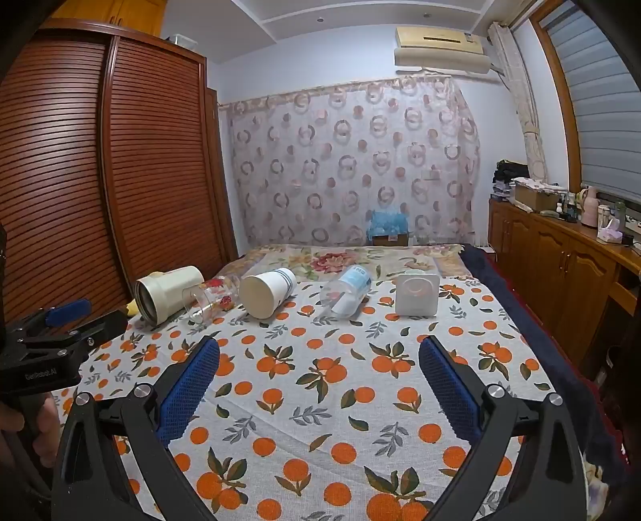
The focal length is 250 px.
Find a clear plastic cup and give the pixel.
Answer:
(346,292)

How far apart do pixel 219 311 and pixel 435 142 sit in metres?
2.133

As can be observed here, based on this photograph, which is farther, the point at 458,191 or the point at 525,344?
the point at 458,191

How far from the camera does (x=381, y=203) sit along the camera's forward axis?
2104mm

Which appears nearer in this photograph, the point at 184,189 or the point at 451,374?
the point at 451,374

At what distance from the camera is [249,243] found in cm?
251.7

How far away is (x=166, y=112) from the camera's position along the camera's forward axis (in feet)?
2.895

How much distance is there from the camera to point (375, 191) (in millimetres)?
2077

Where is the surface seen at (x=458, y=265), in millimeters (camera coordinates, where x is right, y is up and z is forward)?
(721, 21, 1139)

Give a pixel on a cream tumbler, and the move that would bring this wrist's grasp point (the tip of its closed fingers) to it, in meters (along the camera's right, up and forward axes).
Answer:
(168, 294), offset (-0.270, -0.008, 0.250)

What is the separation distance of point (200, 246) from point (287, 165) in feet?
4.139

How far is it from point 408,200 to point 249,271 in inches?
59.49

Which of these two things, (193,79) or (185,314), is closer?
(185,314)

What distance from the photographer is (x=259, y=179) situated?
2.243 m

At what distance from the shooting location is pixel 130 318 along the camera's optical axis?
559 millimetres

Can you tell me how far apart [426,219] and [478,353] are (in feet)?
6.577

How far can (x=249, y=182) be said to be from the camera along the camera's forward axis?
227.4cm

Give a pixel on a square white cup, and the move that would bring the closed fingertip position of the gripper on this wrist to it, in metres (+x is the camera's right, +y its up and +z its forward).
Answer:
[417,294], offset (0.137, 0.001, 0.202)

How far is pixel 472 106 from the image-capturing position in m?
1.524

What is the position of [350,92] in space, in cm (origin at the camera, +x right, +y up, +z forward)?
(27.4, 156.2, 176.6)
